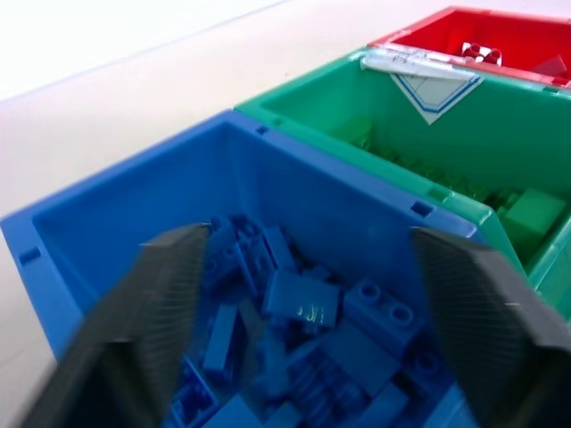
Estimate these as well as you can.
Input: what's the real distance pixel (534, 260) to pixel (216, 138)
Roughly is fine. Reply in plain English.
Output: Roughly 162 millimeters in a straight line.
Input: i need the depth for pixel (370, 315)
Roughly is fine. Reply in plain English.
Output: Estimated at 153 millimeters.
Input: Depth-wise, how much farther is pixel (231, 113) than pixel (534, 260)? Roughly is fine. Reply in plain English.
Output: Close to 54 millimeters.
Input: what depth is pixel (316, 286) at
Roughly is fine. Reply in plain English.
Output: Depth: 171 millimeters.
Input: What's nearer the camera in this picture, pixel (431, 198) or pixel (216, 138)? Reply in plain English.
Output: That's pixel (431, 198).
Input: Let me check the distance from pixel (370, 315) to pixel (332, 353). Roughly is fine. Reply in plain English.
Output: It's about 25 millimeters.
